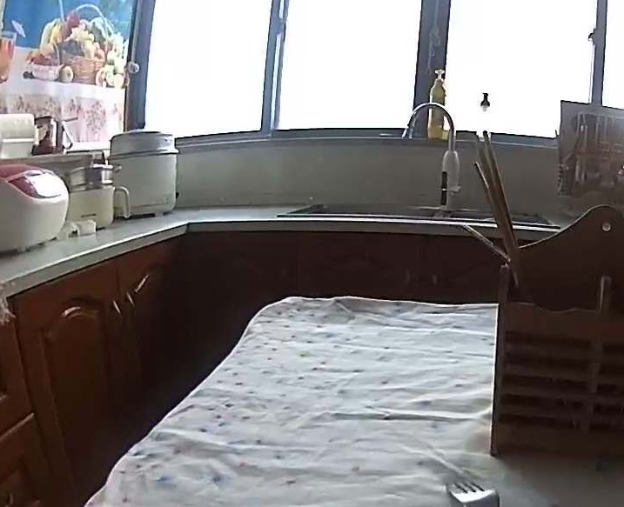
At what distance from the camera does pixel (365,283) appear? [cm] 158.8 centimeters
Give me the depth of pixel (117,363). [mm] 1396 millimeters
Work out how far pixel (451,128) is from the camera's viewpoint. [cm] 166.8 centimeters
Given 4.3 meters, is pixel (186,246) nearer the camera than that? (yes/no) Yes
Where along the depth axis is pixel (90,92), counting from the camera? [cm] 195.0 centimeters
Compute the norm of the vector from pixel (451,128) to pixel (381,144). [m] 0.263 meters
